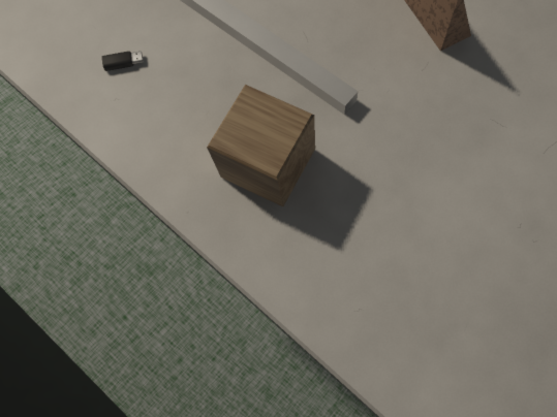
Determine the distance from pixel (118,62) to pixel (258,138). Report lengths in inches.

5

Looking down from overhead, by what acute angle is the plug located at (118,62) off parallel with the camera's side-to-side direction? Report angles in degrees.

10

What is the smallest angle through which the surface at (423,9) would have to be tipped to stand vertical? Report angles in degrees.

0

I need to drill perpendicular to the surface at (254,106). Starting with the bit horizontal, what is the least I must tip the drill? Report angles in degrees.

90

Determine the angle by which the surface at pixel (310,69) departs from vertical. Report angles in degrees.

90

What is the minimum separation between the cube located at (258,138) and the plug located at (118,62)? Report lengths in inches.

3

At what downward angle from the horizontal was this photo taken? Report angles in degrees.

69

